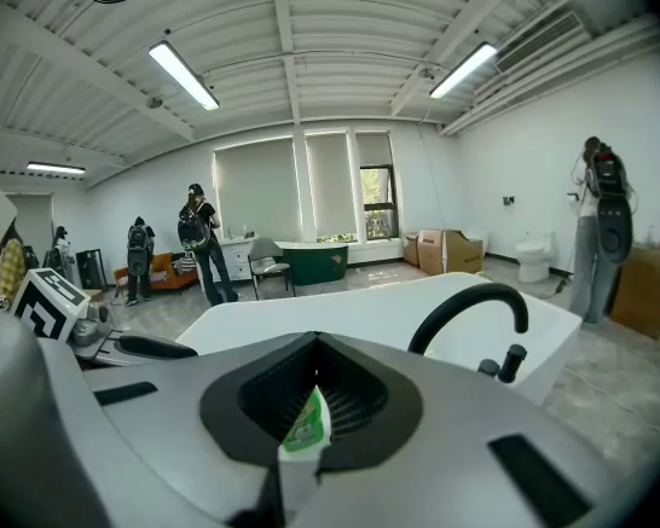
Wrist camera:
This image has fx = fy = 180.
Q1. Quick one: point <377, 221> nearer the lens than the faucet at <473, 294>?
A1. No

